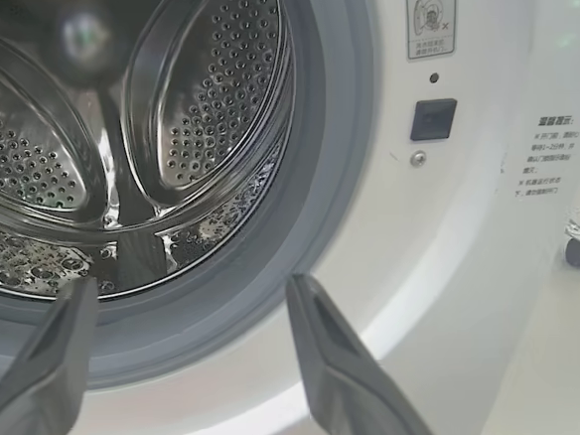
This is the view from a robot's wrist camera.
[request] In this picture, how far from the camera is the spot at pixel column 426, row 1? Round it. Say it as you would aloud.
[reply] ten inches
[request] Checking: how far is the spot at pixel column 541, row 214 from the spot at pixel column 227, row 280? Round it. Say it as you would aloud.
[reply] seven inches
[request] Could you tell me how far apart the spot at pixel column 461, row 381 and the spot at pixel column 542, row 195 really are? Round it. Say it as you would aloud.
[reply] six inches
